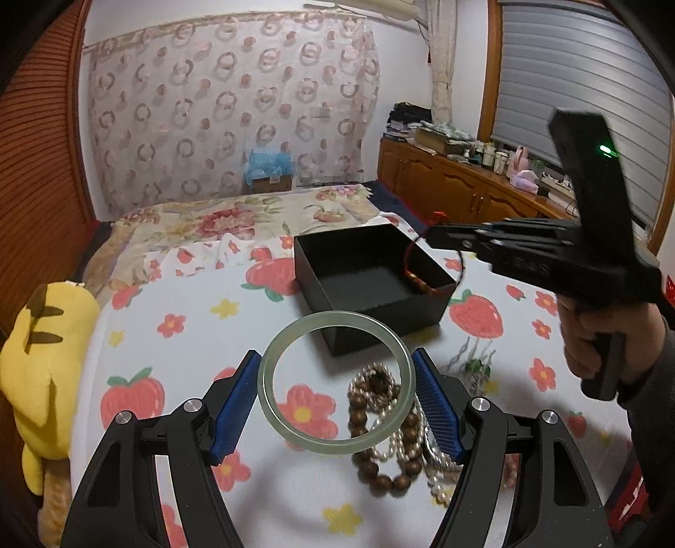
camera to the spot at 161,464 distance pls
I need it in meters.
around 0.131 meters

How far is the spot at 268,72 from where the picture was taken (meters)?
around 1.371 meters

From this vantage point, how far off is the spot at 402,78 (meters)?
around 1.680 meters

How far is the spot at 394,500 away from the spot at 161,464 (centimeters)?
around 17.7 centimeters

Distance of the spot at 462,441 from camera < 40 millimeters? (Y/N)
N

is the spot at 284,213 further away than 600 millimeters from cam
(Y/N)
Y

